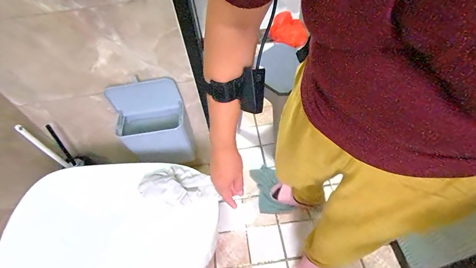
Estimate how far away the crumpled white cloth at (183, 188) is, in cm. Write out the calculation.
Endpoints: (137, 189), (211, 181)
Physical size ~ 23.6 cm
Size in the image = sqrt((211 - 137)**2 + (189 - 181)**2) = 74 px
Focal length ~ 250 px
Distance = focal length * physical size / size in the image = 250 * 23.6 / 74 = 79.7 cm
